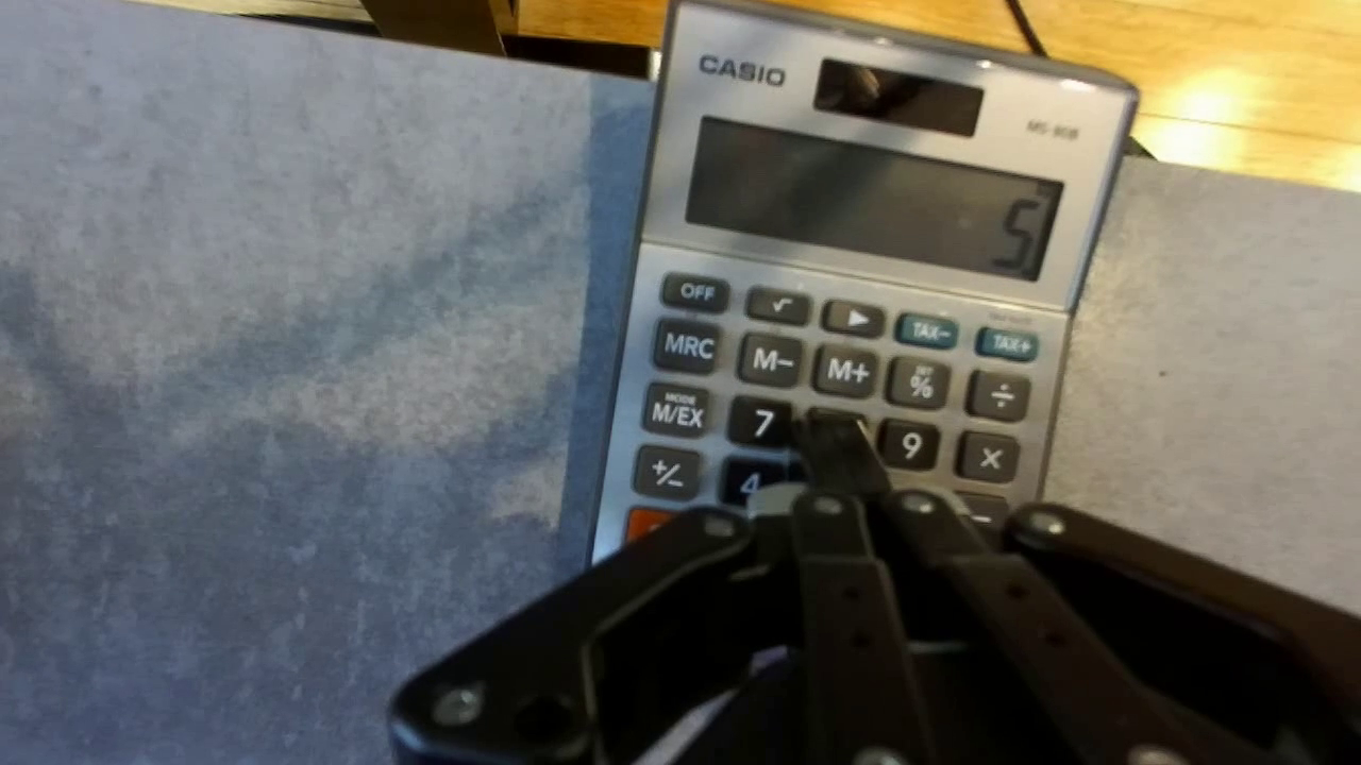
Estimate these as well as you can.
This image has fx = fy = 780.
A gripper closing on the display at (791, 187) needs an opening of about 2.2 cm.
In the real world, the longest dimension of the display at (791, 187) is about 8.1 cm.
